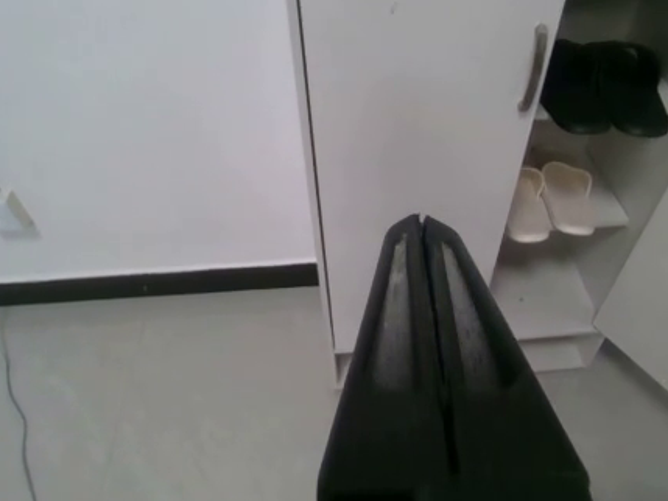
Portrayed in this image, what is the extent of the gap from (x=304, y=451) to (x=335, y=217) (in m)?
0.496

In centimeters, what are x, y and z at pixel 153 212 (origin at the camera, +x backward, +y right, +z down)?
(-96.6, -32.6, -7.0)

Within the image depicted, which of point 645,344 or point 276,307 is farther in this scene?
point 276,307

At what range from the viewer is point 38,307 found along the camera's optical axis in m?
1.132

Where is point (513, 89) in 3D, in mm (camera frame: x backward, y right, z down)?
(-500, 180, -162)

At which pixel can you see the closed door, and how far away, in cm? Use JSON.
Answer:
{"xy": [413, 109], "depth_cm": 51.3}

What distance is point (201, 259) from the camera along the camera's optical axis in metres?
1.064

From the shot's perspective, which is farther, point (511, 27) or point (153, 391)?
point (153, 391)

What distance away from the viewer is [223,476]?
89.1 centimetres

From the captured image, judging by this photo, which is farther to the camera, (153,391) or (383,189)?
(153,391)

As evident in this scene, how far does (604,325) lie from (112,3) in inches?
35.16

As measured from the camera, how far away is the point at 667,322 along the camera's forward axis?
722 mm

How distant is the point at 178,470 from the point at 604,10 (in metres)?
1.007

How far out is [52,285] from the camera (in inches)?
42.95

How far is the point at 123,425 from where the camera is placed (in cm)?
96.0

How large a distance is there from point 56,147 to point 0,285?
400 mm

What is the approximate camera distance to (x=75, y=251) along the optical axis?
3.391ft

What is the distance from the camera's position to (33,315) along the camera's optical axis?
3.680 ft
